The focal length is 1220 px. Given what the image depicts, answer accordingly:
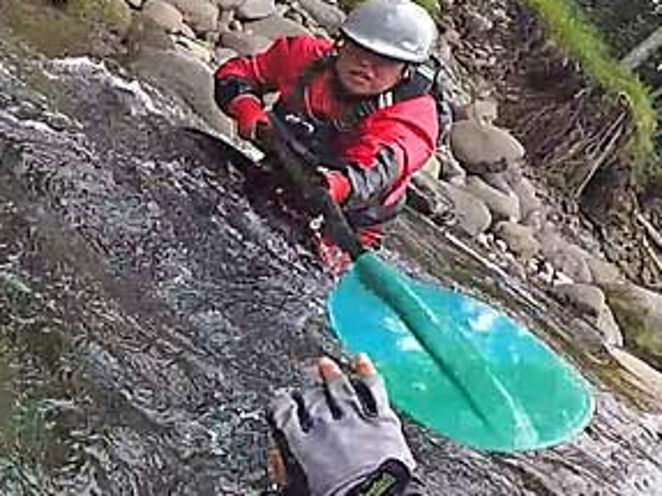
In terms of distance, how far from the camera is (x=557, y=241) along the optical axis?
26.1 ft

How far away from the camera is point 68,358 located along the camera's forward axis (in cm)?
272

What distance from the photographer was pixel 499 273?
599 cm

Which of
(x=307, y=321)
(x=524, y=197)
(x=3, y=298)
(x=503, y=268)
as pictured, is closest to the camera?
(x=3, y=298)

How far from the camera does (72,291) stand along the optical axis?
3041 mm

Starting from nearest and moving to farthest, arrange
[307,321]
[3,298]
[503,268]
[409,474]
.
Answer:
[409,474]
[3,298]
[307,321]
[503,268]

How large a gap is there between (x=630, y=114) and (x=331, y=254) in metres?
6.80

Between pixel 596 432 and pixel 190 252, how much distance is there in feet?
5.84

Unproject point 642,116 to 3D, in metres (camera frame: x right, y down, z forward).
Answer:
(2.67, -1.13, 10.79)

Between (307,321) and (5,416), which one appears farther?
(307,321)

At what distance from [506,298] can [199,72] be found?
1705 millimetres

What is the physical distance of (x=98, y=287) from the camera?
3166 mm

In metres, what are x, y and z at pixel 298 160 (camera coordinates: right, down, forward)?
(-0.12, -0.31, 4.28)

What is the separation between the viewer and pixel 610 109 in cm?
1026

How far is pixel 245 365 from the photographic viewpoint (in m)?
3.33

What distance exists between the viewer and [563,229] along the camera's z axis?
8.86 metres

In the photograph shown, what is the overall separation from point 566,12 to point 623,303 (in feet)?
13.9

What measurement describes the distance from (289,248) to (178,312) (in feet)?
3.13

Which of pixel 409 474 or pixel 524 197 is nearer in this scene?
pixel 409 474

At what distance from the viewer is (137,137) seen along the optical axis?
4.26 metres

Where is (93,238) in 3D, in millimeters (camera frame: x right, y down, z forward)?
(-673, -26, 3416)

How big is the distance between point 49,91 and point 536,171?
5674 millimetres

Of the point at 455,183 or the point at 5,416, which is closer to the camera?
the point at 5,416
